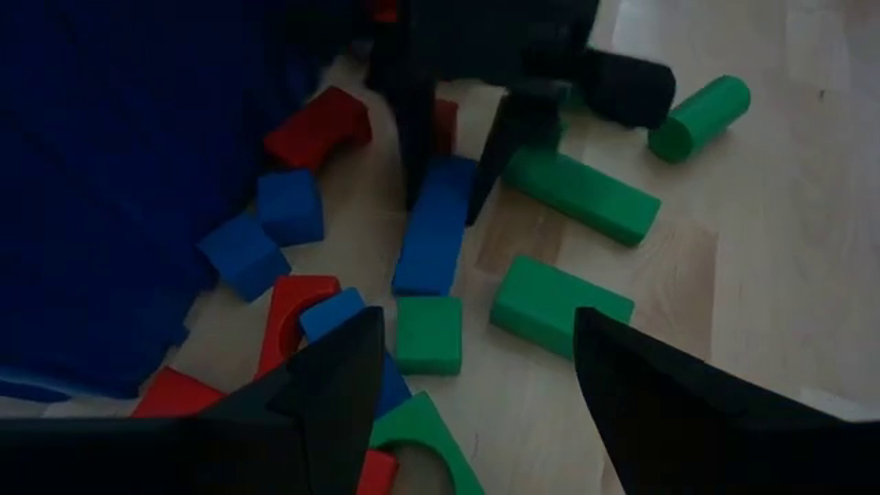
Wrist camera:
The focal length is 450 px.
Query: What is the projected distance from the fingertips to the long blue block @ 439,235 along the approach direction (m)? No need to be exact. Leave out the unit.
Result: 0.13
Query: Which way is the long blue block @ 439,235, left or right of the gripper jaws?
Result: left
